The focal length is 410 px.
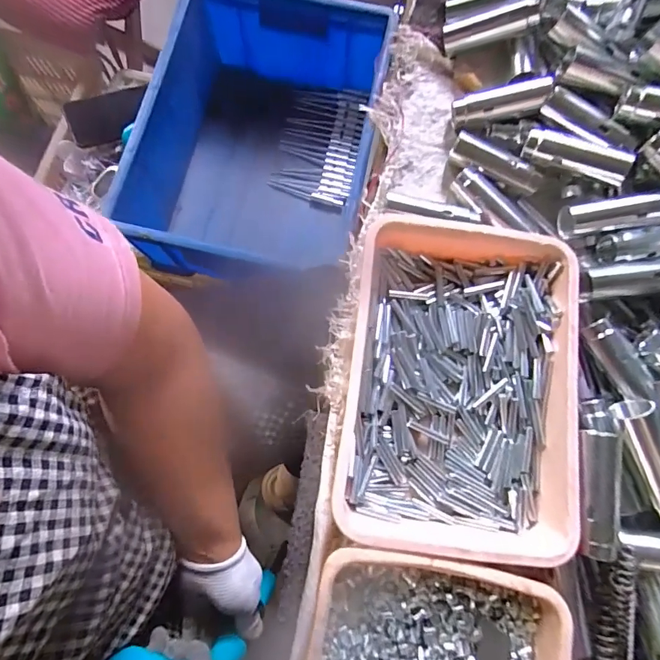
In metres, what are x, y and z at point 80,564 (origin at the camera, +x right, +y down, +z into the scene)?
(-0.134, 0.126, 0.222)

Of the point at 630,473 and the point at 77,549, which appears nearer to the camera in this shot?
the point at 77,549

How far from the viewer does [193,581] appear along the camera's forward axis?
40.2cm

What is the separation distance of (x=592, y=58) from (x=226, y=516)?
0.472 metres

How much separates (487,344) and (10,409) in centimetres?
26.3

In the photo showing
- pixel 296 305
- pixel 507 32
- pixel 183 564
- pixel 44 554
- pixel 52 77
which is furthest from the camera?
pixel 52 77

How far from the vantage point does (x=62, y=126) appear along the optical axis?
25.11 inches

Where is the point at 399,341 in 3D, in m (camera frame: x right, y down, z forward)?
(0.047, 0.007, 0.279)

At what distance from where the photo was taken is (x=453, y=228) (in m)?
0.272

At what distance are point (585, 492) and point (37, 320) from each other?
0.305 meters

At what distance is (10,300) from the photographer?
0.583ft

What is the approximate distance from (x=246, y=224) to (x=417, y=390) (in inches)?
18.36

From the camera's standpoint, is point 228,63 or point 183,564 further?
point 228,63

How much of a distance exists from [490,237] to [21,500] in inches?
11.58

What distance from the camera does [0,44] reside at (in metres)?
0.739

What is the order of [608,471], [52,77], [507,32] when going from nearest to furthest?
1. [608,471]
2. [507,32]
3. [52,77]

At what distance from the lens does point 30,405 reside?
19.1 centimetres

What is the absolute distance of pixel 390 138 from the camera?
1.048 ft

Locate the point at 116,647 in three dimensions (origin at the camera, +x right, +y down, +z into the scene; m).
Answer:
(-0.182, 0.271, 0.353)

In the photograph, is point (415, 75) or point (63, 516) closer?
point (63, 516)

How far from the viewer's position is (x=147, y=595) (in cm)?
36.9

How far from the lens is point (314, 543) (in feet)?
0.839

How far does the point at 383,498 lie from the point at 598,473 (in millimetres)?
126
